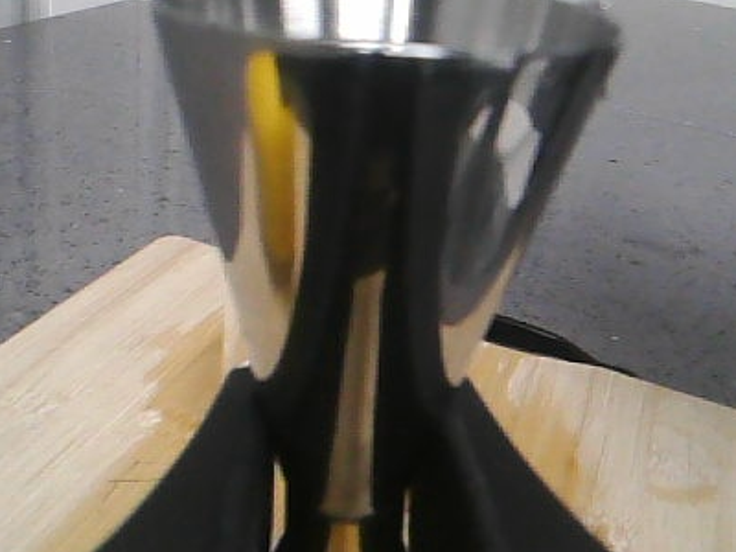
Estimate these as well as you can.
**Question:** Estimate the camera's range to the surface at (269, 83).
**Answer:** 6.9cm

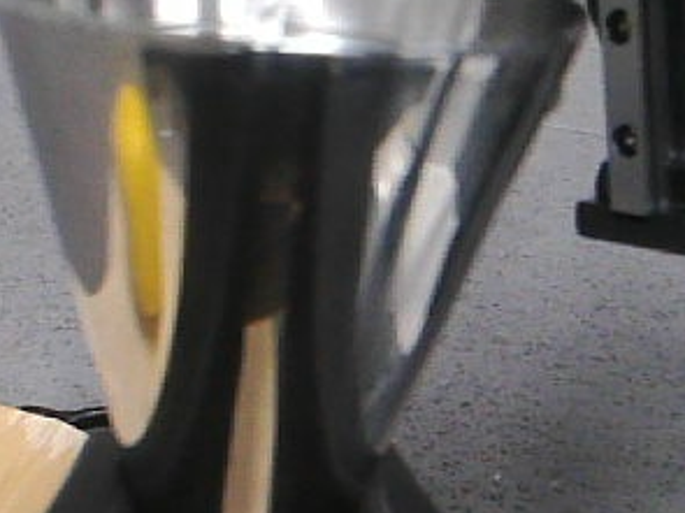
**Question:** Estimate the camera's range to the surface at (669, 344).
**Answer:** 49.0cm

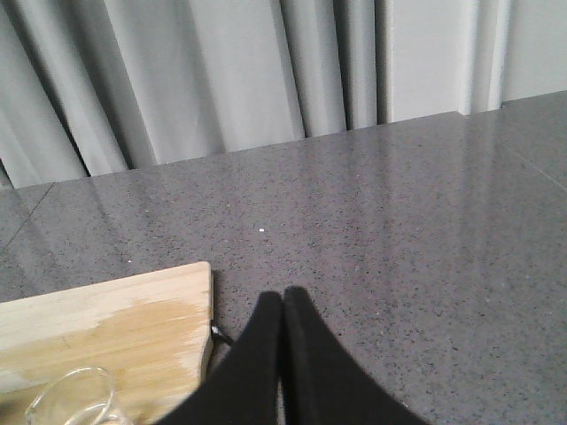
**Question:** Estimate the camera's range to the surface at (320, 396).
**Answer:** 6.8cm

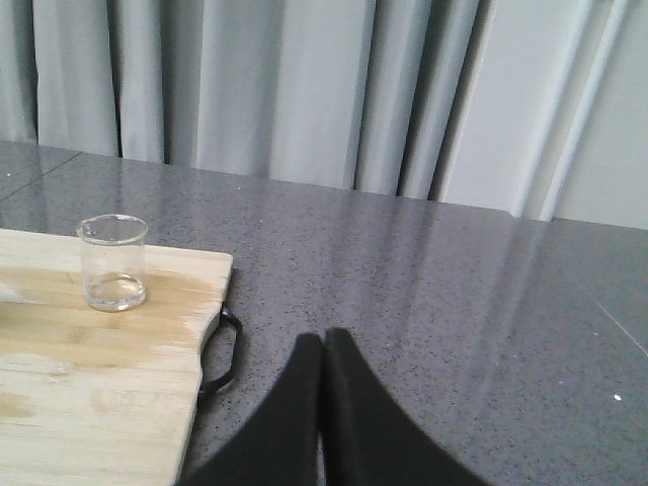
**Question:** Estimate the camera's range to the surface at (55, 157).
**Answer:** 70.9cm

